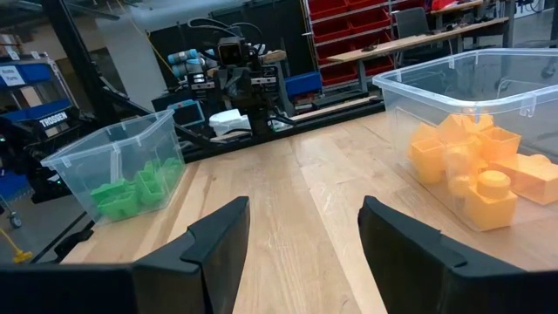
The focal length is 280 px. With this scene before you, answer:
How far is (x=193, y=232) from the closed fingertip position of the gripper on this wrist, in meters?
0.049

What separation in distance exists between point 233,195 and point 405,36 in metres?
4.145

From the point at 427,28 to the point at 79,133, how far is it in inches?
172.80

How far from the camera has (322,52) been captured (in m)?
4.225

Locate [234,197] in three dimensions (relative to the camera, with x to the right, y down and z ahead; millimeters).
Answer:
(-85, 70, 512)

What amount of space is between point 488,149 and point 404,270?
10.46 inches

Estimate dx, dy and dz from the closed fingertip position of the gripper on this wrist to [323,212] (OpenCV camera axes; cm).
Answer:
(5.1, 5.8, 29.6)

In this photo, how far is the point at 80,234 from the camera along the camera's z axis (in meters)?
0.516

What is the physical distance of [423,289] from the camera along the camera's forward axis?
67mm

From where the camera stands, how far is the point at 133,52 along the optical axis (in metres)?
4.567

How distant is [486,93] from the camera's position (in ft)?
1.458

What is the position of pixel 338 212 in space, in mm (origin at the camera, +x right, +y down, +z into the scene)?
(81, 75, 397)

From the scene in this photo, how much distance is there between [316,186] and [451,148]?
8.64 inches

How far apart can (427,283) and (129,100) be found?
795mm

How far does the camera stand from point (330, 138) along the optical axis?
2.207 feet

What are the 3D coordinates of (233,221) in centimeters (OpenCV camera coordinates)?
(-1.4, 1.8, 8.0)

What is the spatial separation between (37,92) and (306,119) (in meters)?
4.595

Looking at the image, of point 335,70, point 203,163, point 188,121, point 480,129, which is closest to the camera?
point 480,129

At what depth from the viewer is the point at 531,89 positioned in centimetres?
37.5

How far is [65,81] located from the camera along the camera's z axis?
3.905m

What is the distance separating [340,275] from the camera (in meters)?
0.298

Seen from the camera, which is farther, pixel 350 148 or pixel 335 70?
pixel 335 70

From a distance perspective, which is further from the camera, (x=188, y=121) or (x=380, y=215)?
(x=188, y=121)

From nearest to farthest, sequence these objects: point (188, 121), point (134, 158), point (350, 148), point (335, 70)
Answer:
point (134, 158) → point (350, 148) → point (188, 121) → point (335, 70)

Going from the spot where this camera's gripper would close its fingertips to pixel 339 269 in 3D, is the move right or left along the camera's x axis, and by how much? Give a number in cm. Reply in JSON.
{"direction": "right", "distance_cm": 5.3}

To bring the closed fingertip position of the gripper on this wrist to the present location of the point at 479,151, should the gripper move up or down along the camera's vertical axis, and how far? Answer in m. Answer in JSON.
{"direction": "up", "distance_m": 0.026}
